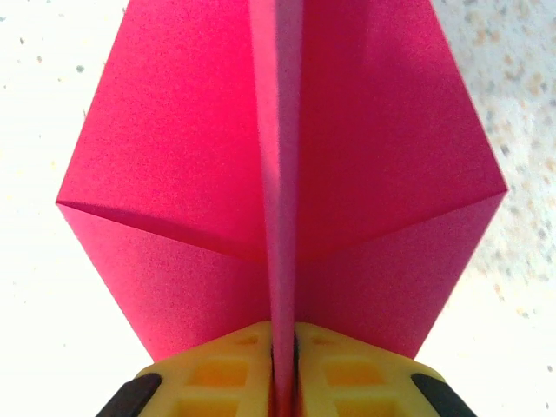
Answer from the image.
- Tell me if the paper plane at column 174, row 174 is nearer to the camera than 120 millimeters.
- yep
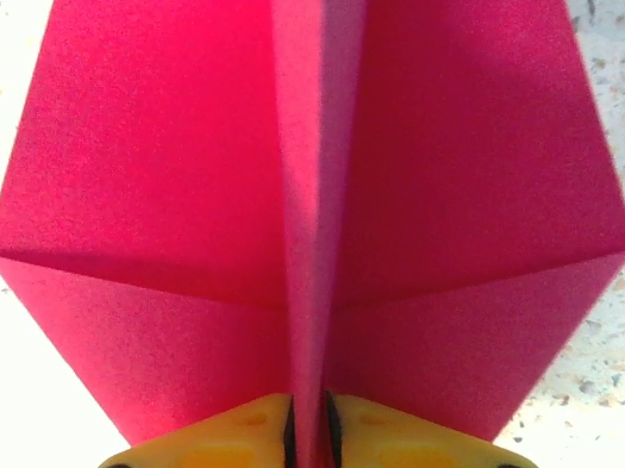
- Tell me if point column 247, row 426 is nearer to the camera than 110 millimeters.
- yep
